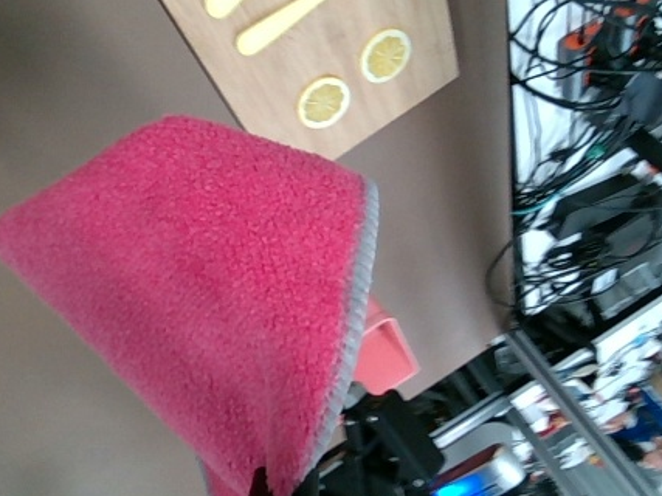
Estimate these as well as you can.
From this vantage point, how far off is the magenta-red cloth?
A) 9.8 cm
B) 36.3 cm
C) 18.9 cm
C) 18.9 cm
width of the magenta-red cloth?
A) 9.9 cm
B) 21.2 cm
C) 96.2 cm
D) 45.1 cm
A) 9.9 cm
